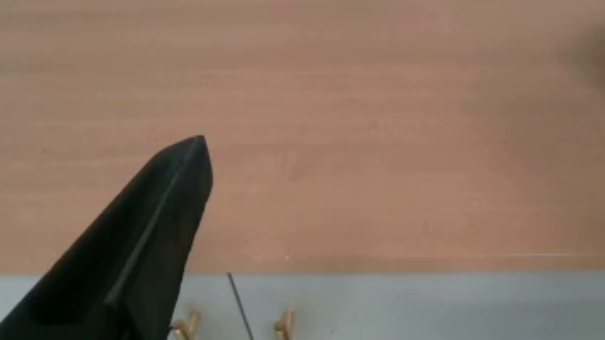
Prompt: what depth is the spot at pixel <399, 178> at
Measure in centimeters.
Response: About 44.0 cm.

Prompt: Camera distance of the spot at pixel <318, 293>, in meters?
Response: About 0.420 m.

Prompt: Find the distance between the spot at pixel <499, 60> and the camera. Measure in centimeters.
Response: About 55.6 cm.

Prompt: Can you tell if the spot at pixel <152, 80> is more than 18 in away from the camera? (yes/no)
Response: Yes.

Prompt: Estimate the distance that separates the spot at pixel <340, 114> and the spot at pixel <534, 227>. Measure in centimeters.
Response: About 20.5 cm.

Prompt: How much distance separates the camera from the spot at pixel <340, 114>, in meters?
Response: About 0.510 m.

